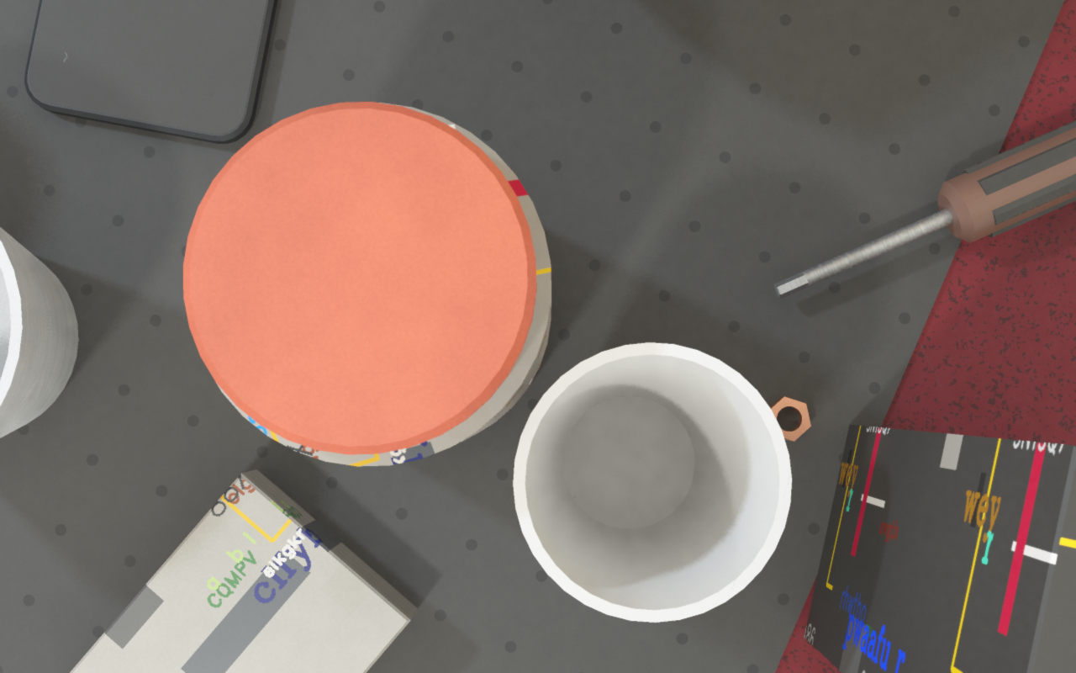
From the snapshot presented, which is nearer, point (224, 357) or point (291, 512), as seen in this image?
point (224, 357)

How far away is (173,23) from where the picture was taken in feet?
1.52

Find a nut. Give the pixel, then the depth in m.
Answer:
[801, 415], 0.457 m

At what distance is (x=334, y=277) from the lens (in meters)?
0.32

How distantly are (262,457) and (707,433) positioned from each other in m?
0.15

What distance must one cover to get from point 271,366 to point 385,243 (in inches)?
1.51

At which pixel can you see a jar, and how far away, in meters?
[368,283], 0.323 meters

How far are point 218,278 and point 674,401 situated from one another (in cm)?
16.6

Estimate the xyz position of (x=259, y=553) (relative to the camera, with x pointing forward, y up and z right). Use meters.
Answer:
(0.438, -0.068, -0.087)

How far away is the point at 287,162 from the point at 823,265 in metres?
0.20

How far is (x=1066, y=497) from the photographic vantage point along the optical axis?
26.4 centimetres

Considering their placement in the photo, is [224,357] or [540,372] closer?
[224,357]

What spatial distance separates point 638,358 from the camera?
1.190ft

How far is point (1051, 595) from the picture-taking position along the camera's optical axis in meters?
0.26

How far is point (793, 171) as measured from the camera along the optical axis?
46.7 centimetres

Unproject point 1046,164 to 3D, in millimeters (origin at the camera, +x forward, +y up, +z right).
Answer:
(444, 54, 160)

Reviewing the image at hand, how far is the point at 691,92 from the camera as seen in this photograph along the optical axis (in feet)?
1.54

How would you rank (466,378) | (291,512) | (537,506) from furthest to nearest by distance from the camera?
1. (291,512)
2. (537,506)
3. (466,378)

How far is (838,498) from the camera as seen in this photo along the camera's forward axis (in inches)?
17.90
